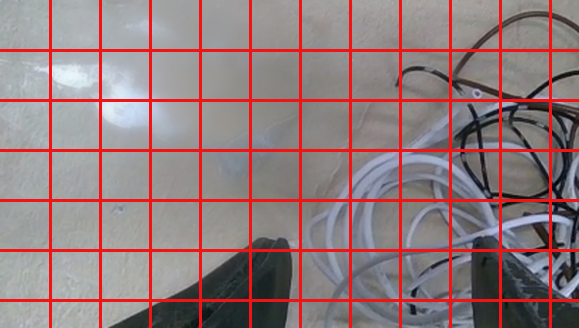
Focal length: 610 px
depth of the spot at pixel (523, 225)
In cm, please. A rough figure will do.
21
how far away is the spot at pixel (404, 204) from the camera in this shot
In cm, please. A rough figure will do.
21
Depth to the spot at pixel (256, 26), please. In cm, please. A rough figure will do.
20
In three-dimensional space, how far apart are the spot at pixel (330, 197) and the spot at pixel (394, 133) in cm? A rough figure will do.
3
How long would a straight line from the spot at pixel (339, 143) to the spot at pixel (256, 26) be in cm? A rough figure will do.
5
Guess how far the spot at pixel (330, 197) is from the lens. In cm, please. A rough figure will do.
21
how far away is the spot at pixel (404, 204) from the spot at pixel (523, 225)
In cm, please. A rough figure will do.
5
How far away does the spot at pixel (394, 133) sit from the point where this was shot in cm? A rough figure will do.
21
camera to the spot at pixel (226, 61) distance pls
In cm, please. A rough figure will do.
20
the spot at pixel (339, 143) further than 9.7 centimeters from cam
Yes.
